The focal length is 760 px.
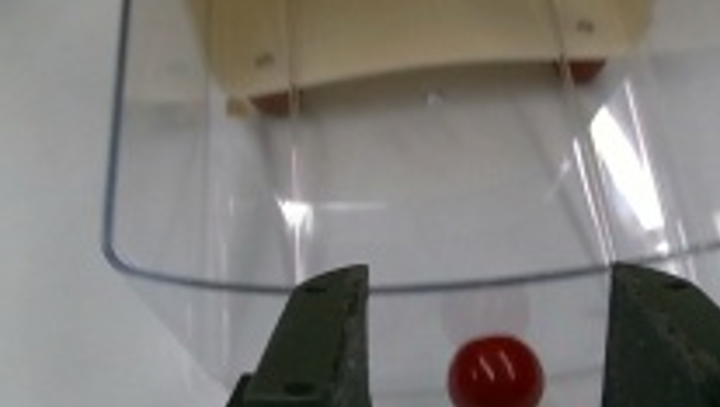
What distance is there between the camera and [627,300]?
91 millimetres

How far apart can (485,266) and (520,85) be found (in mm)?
74

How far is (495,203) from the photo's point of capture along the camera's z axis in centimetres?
20.5

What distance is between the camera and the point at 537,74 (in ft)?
0.791

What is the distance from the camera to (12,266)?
8.04 inches

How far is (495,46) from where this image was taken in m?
0.227

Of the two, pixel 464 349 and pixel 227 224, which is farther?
pixel 227 224

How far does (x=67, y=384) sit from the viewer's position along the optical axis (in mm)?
178

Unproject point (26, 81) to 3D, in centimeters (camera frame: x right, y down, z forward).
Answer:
(-10.7, -3.9, 25.9)

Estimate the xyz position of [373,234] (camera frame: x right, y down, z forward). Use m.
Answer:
(0.004, 0.009, 0.201)

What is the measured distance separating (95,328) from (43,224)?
0.042 meters

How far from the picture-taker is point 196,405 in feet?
0.561

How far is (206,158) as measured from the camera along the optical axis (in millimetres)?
227

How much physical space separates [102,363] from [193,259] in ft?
0.116

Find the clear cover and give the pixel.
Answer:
(474,186)

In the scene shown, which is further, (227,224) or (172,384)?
(227,224)

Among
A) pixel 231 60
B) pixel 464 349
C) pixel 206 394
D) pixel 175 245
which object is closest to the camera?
pixel 464 349

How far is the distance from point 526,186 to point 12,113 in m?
0.161

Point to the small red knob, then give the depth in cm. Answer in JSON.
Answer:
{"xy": [492, 377], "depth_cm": 13.1}
